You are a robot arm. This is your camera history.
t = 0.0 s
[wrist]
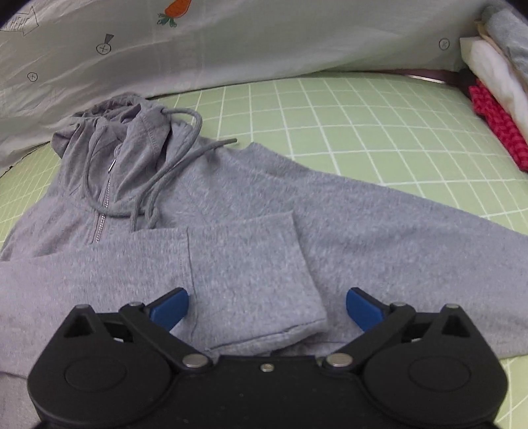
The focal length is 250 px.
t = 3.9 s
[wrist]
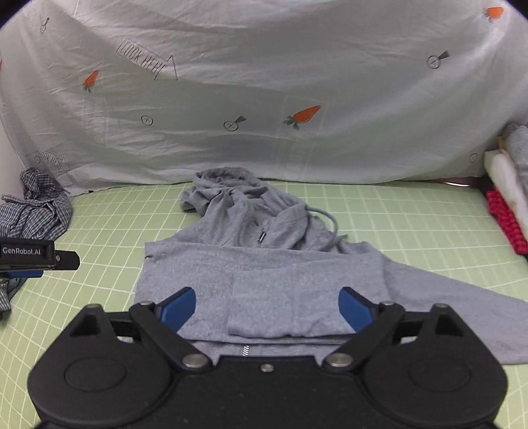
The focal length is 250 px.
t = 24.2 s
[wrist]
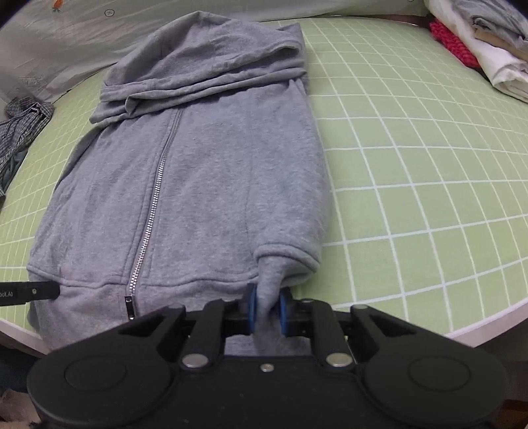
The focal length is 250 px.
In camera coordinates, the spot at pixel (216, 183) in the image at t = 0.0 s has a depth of 198 millimetres.
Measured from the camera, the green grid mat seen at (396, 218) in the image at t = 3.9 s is 416 millimetres away.
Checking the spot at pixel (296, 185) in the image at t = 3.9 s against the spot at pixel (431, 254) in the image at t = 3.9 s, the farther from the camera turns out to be the spot at pixel (296, 185) in the image at t = 3.9 s.
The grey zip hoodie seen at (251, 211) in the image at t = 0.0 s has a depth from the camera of 182 millimetres.
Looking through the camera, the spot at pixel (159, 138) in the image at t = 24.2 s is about 246 millimetres away.
